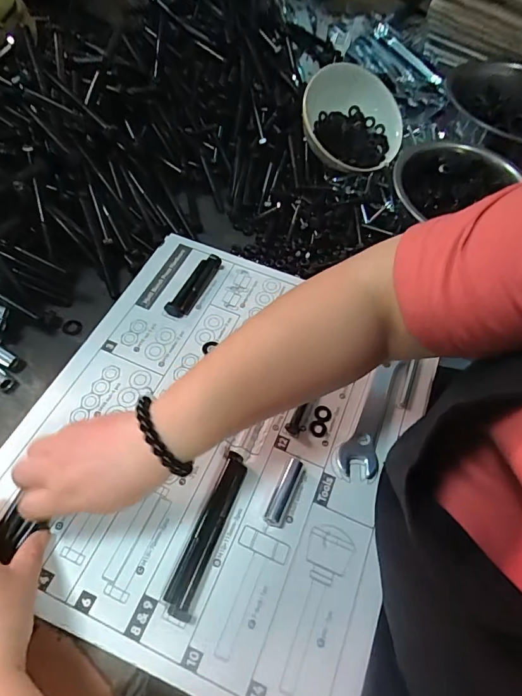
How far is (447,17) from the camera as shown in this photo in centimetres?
76.7

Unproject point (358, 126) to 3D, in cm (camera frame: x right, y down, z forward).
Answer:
(13.2, -30.1, 58.0)

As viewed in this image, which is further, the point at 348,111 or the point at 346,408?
the point at 348,111

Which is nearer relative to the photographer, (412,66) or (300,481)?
(300,481)

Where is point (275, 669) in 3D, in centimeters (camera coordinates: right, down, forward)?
(1.1, 22.8, 30.3)

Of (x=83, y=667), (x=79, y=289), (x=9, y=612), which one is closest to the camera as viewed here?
(x=9, y=612)

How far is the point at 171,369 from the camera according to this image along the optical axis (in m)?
0.42

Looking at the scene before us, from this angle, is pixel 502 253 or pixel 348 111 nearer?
pixel 502 253

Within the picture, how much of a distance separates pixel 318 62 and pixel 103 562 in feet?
2.31

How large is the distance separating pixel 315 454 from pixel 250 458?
0.06 metres

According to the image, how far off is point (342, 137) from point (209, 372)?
16.57 inches

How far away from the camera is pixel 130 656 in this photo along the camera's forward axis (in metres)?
0.30

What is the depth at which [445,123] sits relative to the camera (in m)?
0.67

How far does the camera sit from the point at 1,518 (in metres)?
0.34

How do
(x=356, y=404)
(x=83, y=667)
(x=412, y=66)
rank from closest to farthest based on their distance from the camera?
(x=83, y=667) → (x=356, y=404) → (x=412, y=66)

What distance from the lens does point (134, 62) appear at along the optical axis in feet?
1.74

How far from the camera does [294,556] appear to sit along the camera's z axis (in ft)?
1.12

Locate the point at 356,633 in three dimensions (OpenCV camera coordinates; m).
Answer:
(0.070, 0.211, 0.316)

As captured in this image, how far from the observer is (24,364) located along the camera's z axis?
42.2cm

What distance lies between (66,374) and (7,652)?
0.749 ft

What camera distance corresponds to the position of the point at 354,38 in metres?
0.71

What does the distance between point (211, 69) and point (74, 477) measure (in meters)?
0.53

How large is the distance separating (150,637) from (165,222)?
42.2cm
